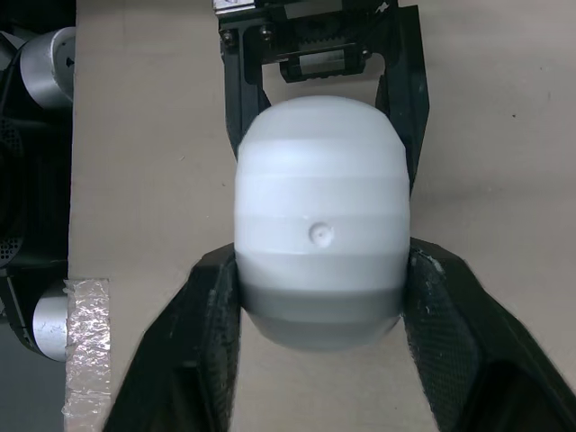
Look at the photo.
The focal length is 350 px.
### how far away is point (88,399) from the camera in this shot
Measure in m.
0.194

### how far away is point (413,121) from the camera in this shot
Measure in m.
0.111

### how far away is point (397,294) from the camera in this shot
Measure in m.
0.085

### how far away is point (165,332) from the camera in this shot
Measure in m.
0.065

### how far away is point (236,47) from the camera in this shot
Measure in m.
0.125

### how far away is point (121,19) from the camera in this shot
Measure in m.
0.214

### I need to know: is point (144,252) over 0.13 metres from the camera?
yes

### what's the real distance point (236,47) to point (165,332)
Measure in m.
0.101

